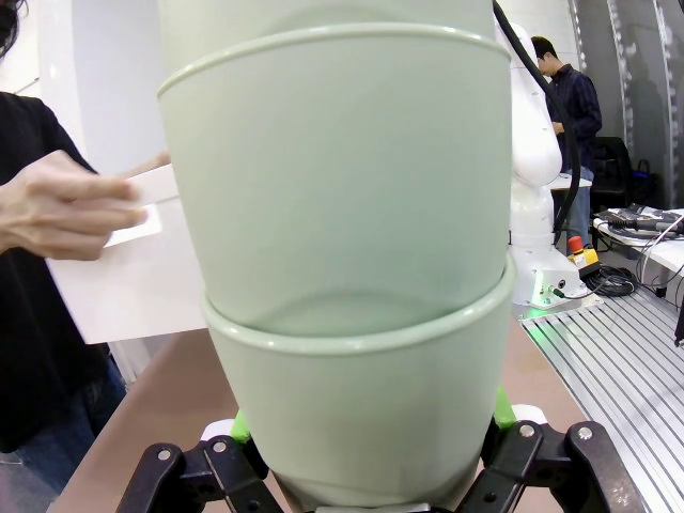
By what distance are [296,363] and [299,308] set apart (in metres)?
0.011

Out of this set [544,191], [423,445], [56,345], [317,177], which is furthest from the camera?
[544,191]

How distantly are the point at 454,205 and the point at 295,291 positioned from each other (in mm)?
31

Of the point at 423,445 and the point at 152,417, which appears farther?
the point at 152,417

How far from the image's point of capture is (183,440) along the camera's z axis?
1.341ft

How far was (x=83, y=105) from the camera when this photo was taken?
157.2cm

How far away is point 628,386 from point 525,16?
3.855 meters

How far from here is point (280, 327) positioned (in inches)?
2.72

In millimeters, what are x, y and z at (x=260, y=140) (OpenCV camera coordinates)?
(-13, -19, 56)

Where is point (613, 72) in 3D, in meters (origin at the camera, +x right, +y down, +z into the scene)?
(2.473, -1.756, 2.627)

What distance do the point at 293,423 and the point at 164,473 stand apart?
0.037m

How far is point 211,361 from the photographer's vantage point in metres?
0.576

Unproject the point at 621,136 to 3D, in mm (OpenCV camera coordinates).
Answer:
(2535, -1165, 2772)

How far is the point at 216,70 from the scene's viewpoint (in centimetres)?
5.3

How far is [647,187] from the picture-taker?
2450 millimetres

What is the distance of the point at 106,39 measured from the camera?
64.97 inches

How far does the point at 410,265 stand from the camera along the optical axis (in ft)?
0.210

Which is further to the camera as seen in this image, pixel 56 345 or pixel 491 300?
pixel 56 345

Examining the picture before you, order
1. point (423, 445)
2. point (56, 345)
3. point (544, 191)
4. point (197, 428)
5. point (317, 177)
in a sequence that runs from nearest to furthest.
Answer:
point (317, 177) < point (423, 445) < point (197, 428) < point (56, 345) < point (544, 191)

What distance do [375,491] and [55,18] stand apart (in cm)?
241.0

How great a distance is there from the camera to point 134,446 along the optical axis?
0.399 m
